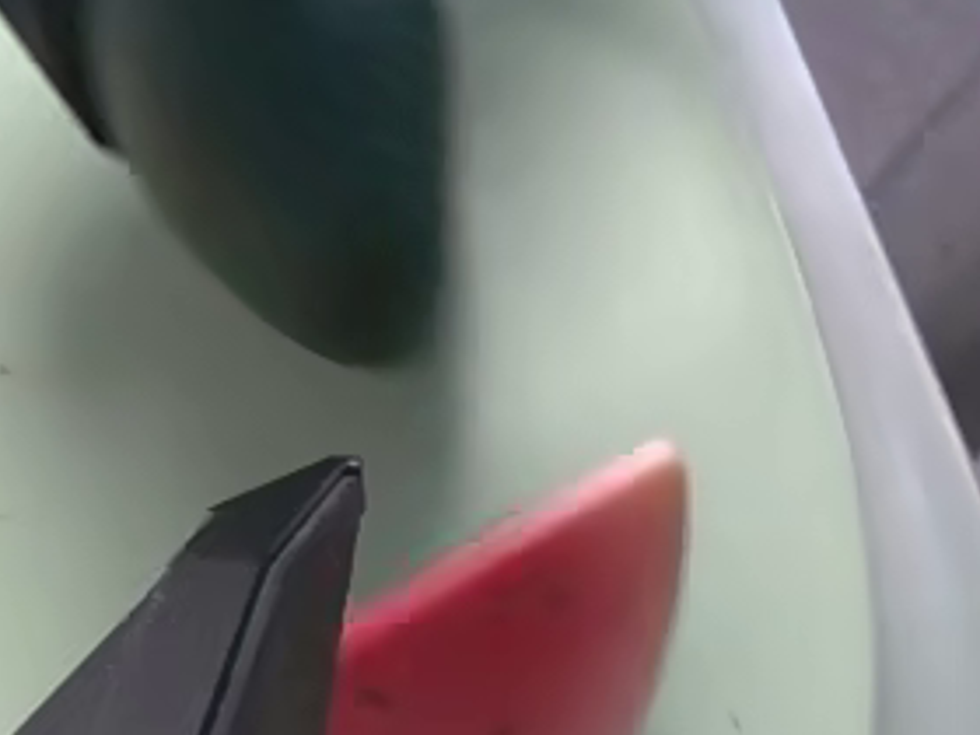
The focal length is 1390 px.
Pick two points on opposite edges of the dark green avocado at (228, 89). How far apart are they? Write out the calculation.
Real size ≈ 5.9 cm
Edge pixels: (96, 89), (442, 89)
Size in pixels = 442 - 96 = 346 px
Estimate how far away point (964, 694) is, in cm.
21.8
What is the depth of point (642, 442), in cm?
23.9
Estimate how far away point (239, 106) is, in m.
0.214
